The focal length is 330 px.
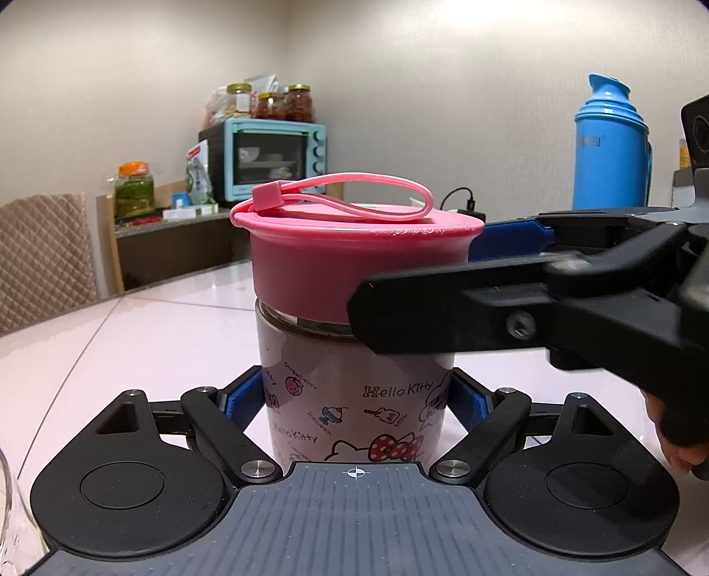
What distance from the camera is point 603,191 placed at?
33.6cm

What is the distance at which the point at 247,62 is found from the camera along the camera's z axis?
113.7 cm

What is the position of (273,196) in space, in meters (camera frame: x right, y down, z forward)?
(-0.025, -0.030, 0.098)

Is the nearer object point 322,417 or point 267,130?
point 322,417

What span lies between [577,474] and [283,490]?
0.058 meters

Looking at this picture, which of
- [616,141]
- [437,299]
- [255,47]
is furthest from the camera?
[255,47]

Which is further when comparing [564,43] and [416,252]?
[564,43]

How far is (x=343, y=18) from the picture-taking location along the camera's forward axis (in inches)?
40.06

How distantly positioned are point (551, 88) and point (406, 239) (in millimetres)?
977

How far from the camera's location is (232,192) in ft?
3.314

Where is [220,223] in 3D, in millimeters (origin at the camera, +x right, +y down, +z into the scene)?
(-518, -263, 1181)

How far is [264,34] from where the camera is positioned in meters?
1.143

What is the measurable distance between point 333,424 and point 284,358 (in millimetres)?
27

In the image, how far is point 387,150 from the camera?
42.45 inches

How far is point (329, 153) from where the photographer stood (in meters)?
1.246

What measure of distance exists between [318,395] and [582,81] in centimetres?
101.6

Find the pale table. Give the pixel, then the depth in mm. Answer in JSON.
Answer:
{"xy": [133, 336], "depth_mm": 303}

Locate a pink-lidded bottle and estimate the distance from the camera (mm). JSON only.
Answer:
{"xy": [355, 398], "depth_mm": 100}

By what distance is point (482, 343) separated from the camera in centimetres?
6.5
